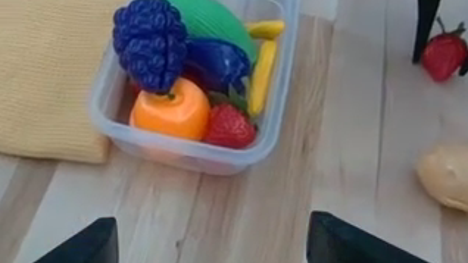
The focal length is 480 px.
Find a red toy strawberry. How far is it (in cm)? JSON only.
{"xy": [445, 53], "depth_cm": 37.3}
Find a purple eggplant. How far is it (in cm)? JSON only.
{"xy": [215, 60], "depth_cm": 32.3}
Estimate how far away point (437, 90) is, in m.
0.38
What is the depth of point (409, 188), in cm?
33.4
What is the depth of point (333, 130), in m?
0.36
